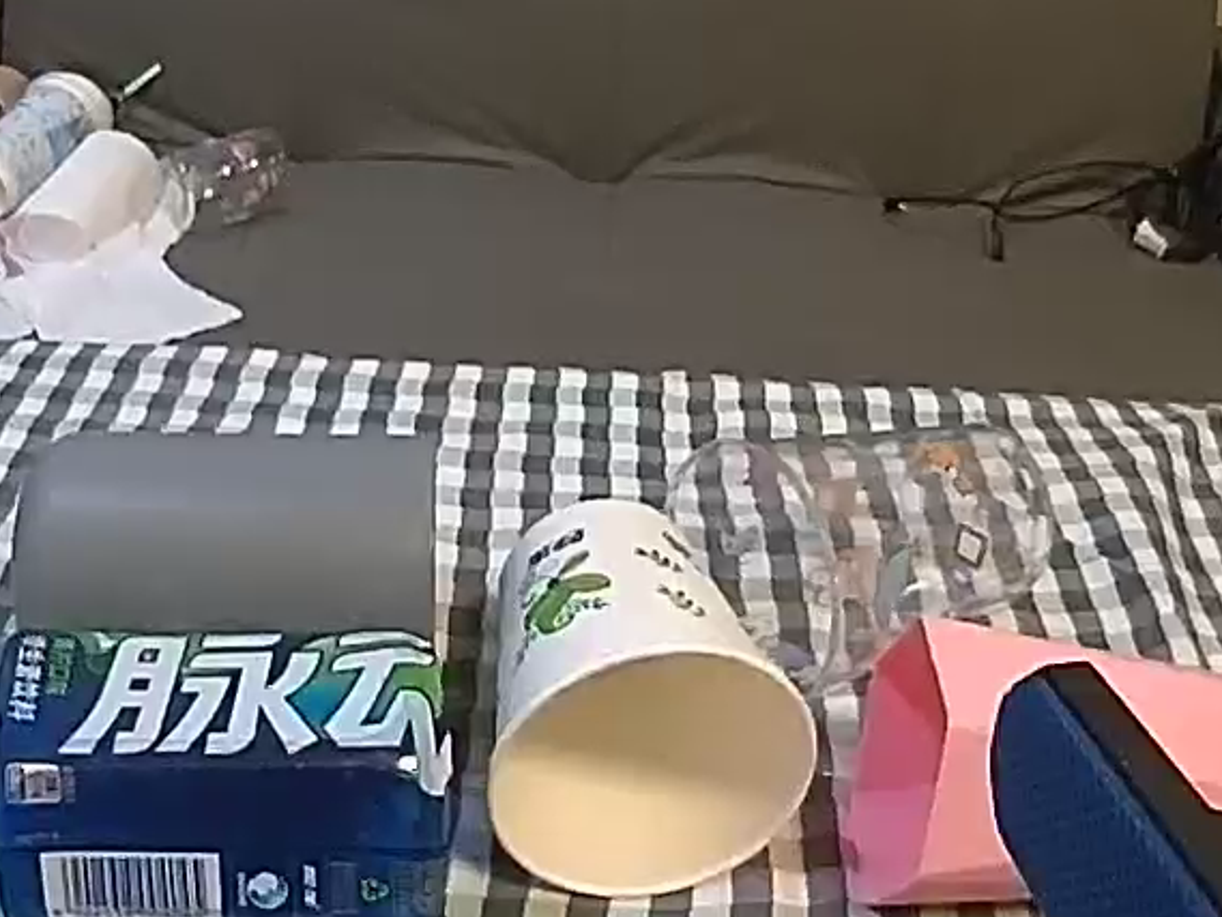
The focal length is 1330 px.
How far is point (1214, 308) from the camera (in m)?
0.970
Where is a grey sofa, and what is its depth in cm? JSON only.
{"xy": [623, 24], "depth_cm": 113.6}
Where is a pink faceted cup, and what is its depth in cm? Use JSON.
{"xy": [926, 791], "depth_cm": 24.9}
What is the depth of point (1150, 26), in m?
1.080
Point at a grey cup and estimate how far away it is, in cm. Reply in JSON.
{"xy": [222, 529], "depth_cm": 29.8}
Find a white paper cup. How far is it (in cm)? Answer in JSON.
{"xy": [647, 722], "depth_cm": 27.3}
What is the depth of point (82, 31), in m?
1.192
